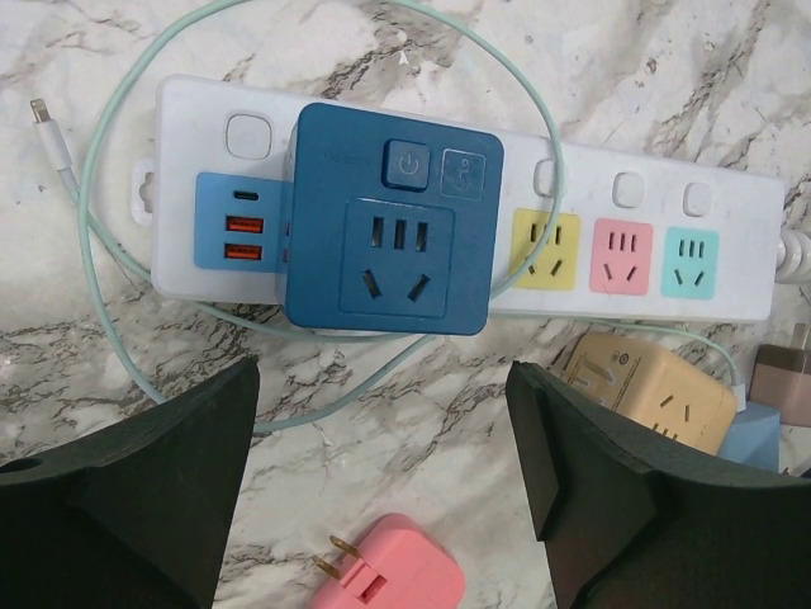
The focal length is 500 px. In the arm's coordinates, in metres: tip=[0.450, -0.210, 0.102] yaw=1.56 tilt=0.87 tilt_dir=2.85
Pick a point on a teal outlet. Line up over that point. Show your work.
Teal outlet: pixel (691, 248)
Spot straight below the gripper: (340, 344)
Offset right in the picture: about 0.169 m
Offset up in the picture: about 0.045 m
Picture right, in the arm's axes = (cos(yaw), sin(yaw)) = (cos(1.56), sin(1.56)) = (0.011, 1.000)
Picture up, in the arm's axes = (-sin(yaw), cos(yaw)) = (-1.000, 0.011)
Move = offset right * picture right + offset up * picture up = 0.169 * (0.011, 1.000) + 0.045 * (-1.000, 0.011) = (-0.043, 0.169) m
Target = tip + move = (0.450, -0.210) + (-0.043, 0.169) = (0.407, -0.041) m
Length of the move = sqrt((-0.043)^2 + 0.169^2) = 0.174 m
Lined up already (within 0.02 m)? 0.174 >= 0.02, so no
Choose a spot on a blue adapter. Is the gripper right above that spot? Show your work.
Blue adapter: pixel (389, 215)
Spot straight below the gripper: (340, 344)
Offset right in the picture: about -0.002 m
Offset up in the picture: about 0.045 m
Picture right, in the arm's axes = (cos(yaw), sin(yaw)) = (cos(1.56), sin(1.56)) = (0.011, 1.000)
Picture up, in the arm's axes = (-sin(yaw), cos(yaw)) = (-1.000, 0.011)
Move = offset right * picture right + offset up * picture up = -0.002 * (0.011, 1.000) + 0.045 * (-1.000, 0.011) = (-0.045, -0.002) m
Target = tip + move = (0.450, -0.210) + (-0.045, -0.002) = (0.405, -0.212) m
Length of the move = sqrt((-0.045)^2 + (-0.002)^2) = 0.045 m
Lined up (within 0.02 m)? 0.045 >= 0.02, so no
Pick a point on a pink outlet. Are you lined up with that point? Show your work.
Pink outlet: pixel (624, 244)
Spot straight below the gripper: (340, 344)
Offset right in the picture: about 0.129 m
Offset up in the picture: about 0.045 m
Picture right, in the arm's axes = (cos(yaw), sin(yaw)) = (cos(1.56), sin(1.56)) = (0.011, 1.000)
Picture up, in the arm's axes = (-sin(yaw), cos(yaw)) = (-1.000, 0.011)
Move = offset right * picture right + offset up * picture up = 0.129 * (0.011, 1.000) + 0.045 * (-1.000, 0.011) = (-0.044, 0.129) m
Target = tip + move = (0.450, -0.210) + (-0.044, 0.129) = (0.406, -0.081) m
Length of the move = sqrt((-0.044)^2 + 0.129^2) = 0.136 m
Lined up (within 0.02 m)? 0.136 >= 0.02, so no
